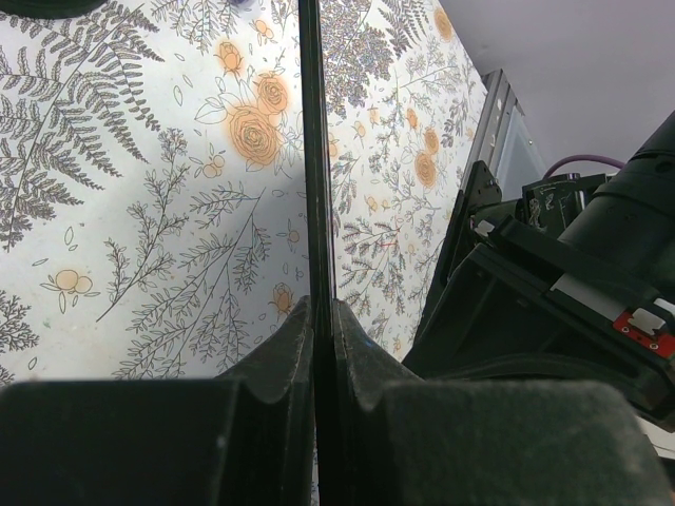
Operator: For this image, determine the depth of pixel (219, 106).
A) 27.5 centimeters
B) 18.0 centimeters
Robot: A)
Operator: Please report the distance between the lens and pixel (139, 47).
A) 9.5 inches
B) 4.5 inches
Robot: A)
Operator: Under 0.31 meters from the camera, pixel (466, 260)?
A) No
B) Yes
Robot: B)
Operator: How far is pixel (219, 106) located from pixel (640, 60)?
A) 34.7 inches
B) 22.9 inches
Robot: B)
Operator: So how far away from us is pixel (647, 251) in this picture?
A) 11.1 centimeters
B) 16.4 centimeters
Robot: B)
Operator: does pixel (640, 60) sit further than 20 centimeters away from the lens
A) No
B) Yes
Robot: B)
